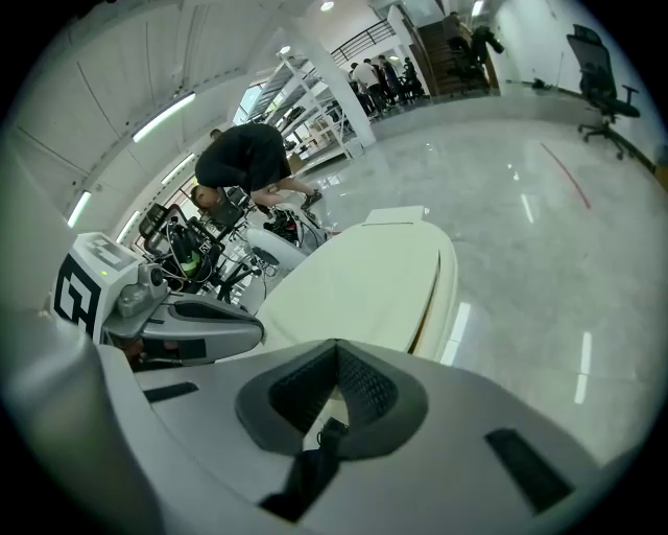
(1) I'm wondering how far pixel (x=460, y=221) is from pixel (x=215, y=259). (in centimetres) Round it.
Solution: approximately 148 cm
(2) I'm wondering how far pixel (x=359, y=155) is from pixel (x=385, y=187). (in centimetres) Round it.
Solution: approximately 147 cm
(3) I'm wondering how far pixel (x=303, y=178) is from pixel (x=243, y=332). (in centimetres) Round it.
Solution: approximately 366 cm
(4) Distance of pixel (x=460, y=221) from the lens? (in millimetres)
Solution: approximately 589 mm
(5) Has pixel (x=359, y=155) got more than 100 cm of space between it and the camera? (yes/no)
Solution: yes
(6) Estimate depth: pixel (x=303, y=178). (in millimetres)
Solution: approximately 3144 mm
